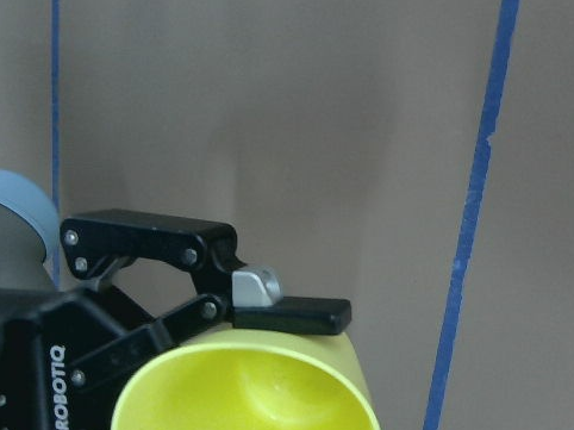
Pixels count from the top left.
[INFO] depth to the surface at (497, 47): 12.2 inches
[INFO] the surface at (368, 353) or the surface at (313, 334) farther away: the surface at (368, 353)
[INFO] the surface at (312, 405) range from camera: 8.4 inches
